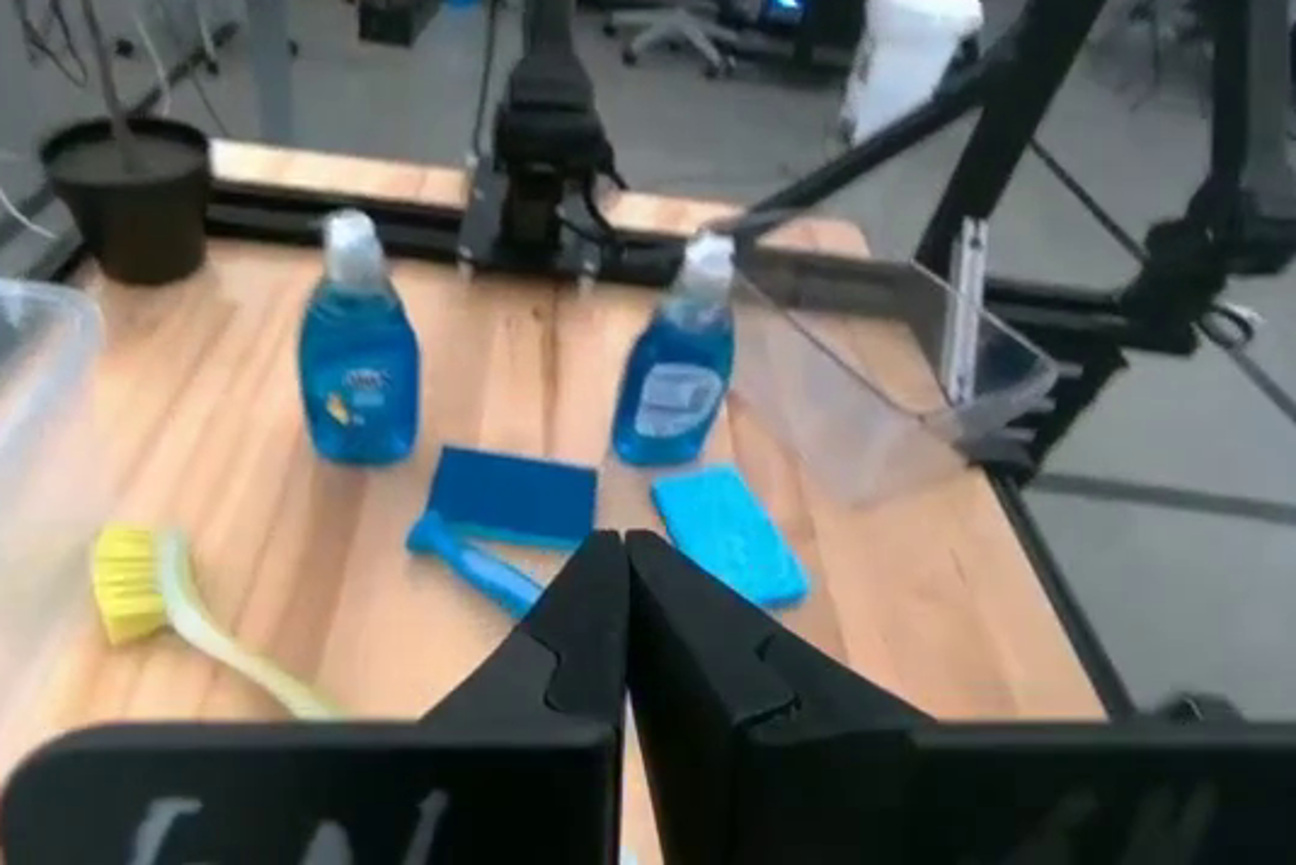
the bottle located at x=359, y=352 - width ... 2.6 inches
